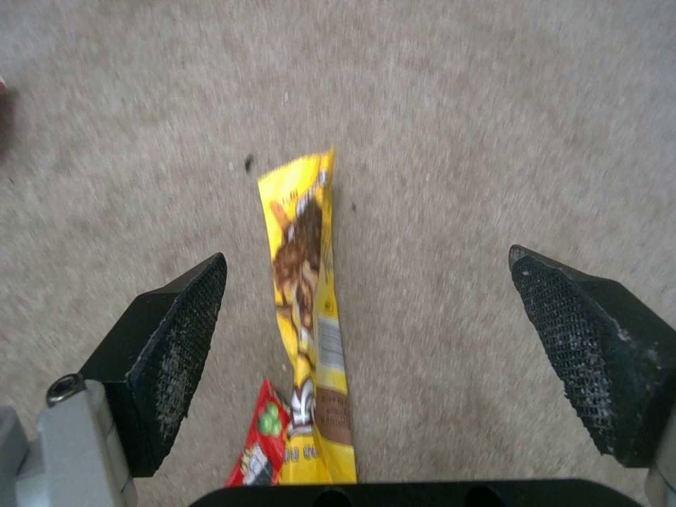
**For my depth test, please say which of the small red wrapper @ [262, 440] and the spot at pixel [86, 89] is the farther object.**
The spot at pixel [86, 89]

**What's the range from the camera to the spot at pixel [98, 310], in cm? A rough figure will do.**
25cm

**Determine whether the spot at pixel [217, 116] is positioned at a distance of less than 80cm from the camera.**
Yes

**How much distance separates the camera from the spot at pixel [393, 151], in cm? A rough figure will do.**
33cm

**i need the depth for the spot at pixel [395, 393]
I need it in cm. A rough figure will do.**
24cm

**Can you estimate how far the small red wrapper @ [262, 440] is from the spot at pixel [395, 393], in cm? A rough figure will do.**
9cm

